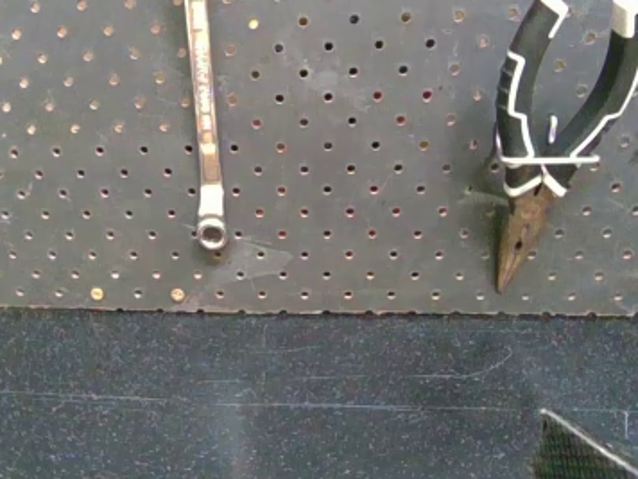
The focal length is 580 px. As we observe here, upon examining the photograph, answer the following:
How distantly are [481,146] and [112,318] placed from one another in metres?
0.243

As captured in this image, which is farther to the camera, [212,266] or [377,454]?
[212,266]

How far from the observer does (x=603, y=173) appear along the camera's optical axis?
0.338 meters

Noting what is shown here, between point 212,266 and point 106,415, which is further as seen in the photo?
point 212,266

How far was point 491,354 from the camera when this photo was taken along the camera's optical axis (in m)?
0.341

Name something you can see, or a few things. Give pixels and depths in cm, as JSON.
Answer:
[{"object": "wrench", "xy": [203, 74], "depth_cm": 30.2}]

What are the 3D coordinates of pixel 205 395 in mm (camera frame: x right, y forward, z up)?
(-61, 305, -83)

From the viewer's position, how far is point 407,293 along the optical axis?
363mm

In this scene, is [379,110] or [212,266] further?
[212,266]

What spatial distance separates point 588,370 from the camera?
333mm

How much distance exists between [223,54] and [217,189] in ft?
0.245

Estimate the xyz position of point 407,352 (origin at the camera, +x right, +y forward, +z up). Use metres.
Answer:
(0.049, 0.340, -0.064)

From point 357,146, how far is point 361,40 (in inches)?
2.20

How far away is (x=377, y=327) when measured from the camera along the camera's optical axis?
14.10 inches

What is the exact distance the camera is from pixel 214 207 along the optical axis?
33.2 cm

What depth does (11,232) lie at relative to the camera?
339mm

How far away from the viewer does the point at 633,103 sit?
32.4 centimetres
